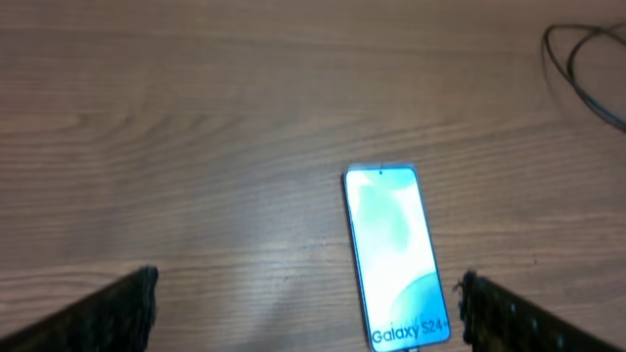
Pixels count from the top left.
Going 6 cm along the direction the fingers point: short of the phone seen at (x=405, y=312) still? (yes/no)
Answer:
yes
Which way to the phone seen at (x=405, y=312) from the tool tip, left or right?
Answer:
right
